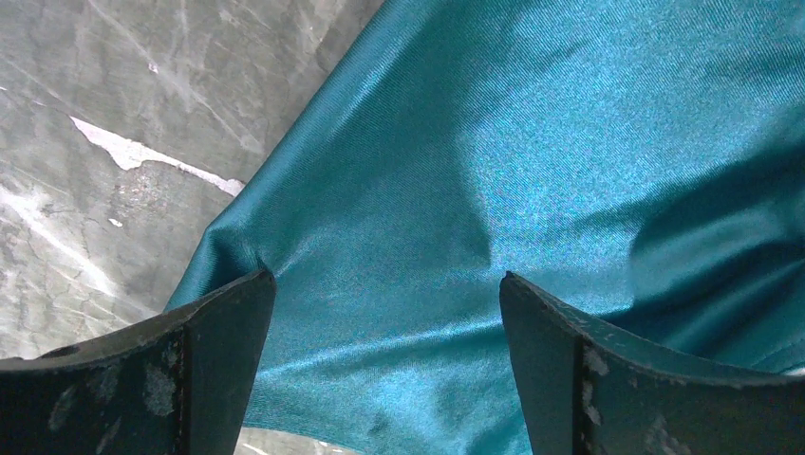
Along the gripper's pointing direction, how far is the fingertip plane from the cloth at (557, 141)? 1.3 inches
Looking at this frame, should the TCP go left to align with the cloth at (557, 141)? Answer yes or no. No
